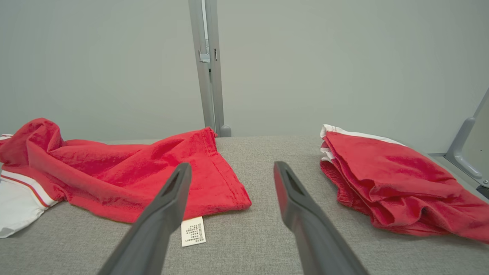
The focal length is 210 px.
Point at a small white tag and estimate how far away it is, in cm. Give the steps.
Location: (193, 236)
Opposite edges: (190, 219), (194, 244)
Apparent size = sqrt((194 - 190)**2 + (244 - 219)**2) = 25 px
Actual size ~ 3.0 cm
Depth = focal length * actual size / apparent size = 210 * 3.0 / 25 = 25.2 cm
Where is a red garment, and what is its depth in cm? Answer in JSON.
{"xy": [64, 168], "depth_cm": 27.1}
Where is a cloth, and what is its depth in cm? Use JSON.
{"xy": [395, 185], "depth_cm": 20.6}
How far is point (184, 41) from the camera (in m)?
0.553
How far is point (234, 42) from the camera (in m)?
0.574
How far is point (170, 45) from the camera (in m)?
0.560
